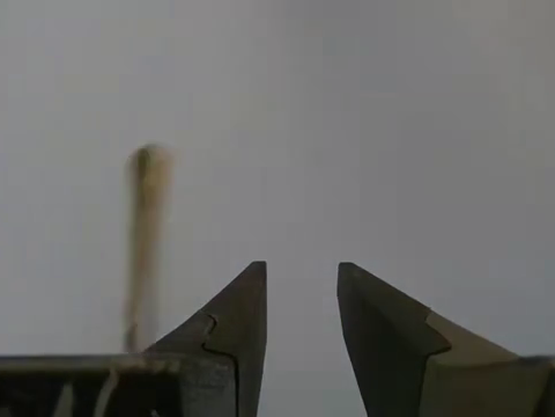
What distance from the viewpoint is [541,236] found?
0.22m

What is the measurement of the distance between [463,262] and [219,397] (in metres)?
0.20

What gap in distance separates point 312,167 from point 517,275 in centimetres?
12.9

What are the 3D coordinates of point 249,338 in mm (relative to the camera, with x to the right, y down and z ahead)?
(-5, 24, 68)

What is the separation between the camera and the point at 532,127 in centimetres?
24.7

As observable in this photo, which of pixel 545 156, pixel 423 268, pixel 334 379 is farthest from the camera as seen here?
pixel 545 156

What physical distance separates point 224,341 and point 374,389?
38 millimetres

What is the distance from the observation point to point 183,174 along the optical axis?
0.21 metres

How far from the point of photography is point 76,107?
21.5cm

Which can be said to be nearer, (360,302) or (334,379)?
(360,302)

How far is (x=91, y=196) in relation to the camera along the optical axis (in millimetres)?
197

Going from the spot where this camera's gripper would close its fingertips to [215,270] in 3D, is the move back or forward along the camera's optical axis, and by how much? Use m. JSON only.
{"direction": "forward", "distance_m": 0.082}

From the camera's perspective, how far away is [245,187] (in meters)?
0.21

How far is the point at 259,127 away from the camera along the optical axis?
0.733 feet

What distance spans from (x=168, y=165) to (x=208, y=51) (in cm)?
8.3

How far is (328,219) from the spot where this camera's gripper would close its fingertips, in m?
0.10

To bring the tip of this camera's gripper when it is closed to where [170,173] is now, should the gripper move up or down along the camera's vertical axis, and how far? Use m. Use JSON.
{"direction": "up", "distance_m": 0.040}

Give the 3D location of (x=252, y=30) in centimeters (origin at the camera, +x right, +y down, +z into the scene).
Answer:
(-1.7, -11.8, 24.8)

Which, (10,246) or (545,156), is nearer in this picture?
(10,246)

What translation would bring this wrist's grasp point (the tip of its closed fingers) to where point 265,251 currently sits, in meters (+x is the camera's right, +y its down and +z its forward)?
(-0.014, 0.003, 0.089)

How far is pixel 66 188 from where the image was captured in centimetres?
19.7

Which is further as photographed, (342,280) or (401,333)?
(342,280)

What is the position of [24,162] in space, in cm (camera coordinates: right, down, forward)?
(-13.8, -2.5, 19.9)

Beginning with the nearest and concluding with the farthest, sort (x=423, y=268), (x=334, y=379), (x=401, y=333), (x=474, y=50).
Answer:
1. (x=401, y=333)
2. (x=334, y=379)
3. (x=423, y=268)
4. (x=474, y=50)

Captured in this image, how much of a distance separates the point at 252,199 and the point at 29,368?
175 mm

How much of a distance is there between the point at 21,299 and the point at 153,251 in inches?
2.56

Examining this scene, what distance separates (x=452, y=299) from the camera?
201 millimetres
